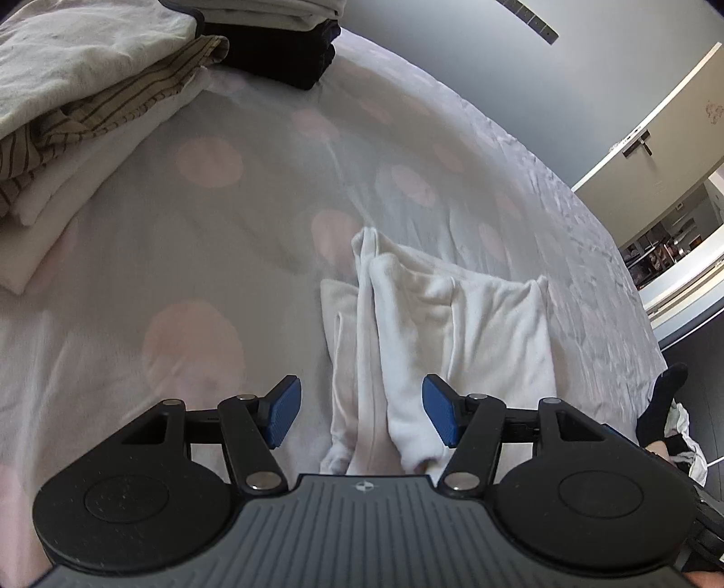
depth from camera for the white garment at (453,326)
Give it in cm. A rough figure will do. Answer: Depth: 28 centimetres.
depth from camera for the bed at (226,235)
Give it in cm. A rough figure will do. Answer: Depth: 23 centimetres.
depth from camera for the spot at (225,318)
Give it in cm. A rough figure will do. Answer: Depth: 20 centimetres.
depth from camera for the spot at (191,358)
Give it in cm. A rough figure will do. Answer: Depth: 18 centimetres.
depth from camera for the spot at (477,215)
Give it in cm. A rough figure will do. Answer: Depth: 43 centimetres.
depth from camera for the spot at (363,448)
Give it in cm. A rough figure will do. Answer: Depth: 18 centimetres.
